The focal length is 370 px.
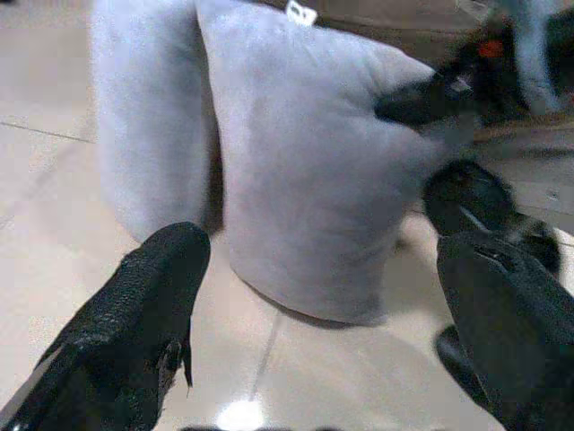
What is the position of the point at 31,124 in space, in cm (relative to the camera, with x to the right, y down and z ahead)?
(-61.5, -21.5, 85.1)

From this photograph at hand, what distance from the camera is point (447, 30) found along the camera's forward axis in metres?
0.362

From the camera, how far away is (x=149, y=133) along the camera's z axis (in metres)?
0.478

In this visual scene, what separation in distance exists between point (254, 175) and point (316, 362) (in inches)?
12.13

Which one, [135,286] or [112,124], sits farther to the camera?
[112,124]

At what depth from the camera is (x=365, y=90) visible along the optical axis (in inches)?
12.42

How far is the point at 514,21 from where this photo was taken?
9.33 inches

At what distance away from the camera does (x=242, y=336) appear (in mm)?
573

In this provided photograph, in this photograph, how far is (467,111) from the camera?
28.3 centimetres

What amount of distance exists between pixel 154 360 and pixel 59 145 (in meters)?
0.909

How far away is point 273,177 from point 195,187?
0.177m

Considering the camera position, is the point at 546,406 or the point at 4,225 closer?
the point at 546,406

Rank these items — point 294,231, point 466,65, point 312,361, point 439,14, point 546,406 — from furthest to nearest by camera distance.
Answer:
point 312,361
point 294,231
point 439,14
point 466,65
point 546,406

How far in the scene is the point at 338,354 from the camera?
55.8 cm

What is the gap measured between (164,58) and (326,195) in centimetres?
24.6

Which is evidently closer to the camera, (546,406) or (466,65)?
(546,406)

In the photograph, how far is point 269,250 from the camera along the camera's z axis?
0.495m

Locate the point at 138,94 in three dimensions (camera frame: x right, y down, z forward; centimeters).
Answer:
(-19.1, -15.0, 45.0)

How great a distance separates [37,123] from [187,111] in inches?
24.43

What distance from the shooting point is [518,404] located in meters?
0.070

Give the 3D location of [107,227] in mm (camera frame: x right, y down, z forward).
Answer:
(-343, 22, 671)

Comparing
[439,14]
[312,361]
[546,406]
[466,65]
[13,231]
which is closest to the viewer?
[546,406]

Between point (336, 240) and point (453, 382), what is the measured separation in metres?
0.311
